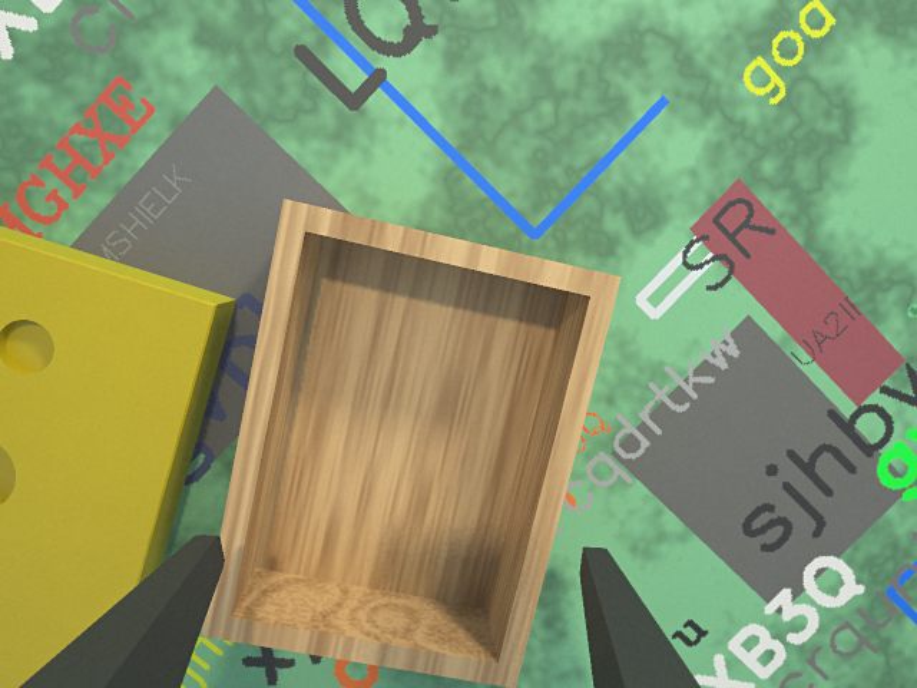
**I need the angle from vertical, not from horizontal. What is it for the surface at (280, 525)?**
About 90 degrees.

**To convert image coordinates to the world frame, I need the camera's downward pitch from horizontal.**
About 81 degrees.

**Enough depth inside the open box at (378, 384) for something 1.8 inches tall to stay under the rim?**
No.

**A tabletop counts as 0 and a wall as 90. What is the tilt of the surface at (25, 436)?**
About 0 degrees.

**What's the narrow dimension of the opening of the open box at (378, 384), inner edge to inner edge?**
About 2.7 inches.

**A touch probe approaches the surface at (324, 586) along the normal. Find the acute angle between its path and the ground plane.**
About 1 degree.

